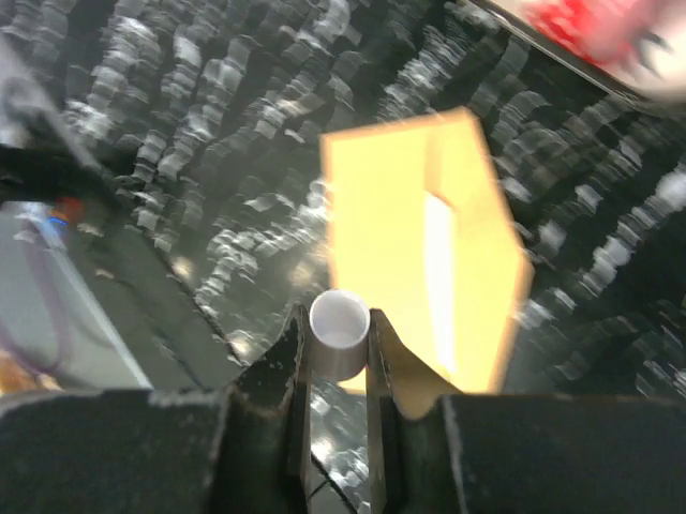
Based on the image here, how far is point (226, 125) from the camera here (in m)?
0.401

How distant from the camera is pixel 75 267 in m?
0.507

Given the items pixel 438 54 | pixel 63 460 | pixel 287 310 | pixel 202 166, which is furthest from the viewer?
pixel 202 166

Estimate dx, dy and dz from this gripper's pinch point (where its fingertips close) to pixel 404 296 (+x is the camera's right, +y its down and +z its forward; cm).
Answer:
(4.8, 0.8, 18.8)

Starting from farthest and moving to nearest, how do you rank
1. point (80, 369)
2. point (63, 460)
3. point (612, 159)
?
point (80, 369) → point (612, 159) → point (63, 460)

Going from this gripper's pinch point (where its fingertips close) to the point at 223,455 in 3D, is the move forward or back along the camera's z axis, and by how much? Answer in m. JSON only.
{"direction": "back", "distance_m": 0.113}

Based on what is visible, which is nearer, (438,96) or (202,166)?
(438,96)

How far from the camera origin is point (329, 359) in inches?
4.73

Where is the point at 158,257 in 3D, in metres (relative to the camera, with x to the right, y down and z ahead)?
(-0.205, -0.004, 0.453)

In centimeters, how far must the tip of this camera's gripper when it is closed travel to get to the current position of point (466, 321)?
19.6

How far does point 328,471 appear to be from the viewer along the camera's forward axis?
1.265 ft

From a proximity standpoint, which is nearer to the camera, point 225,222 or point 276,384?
point 276,384

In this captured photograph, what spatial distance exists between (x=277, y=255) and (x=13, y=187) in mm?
303

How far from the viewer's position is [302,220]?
37.4 cm

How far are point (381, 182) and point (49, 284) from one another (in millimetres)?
461

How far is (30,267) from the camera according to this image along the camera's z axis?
1.797 ft

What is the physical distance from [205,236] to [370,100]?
21.1 cm

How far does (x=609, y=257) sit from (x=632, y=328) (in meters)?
0.049

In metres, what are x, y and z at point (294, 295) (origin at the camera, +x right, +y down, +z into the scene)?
(-0.048, 0.031, 0.385)

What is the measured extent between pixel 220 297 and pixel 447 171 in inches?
9.89

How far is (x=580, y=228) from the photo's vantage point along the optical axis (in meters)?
0.284

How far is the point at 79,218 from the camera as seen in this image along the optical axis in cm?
49.6

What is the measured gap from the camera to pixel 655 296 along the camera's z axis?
0.270 metres

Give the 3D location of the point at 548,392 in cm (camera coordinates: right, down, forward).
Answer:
(14.5, 9.5, 30.1)

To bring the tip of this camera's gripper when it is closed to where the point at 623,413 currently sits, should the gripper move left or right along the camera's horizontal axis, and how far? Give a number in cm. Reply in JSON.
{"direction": "right", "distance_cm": 2.4}

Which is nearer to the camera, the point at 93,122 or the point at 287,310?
the point at 287,310

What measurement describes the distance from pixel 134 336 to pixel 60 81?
319 mm
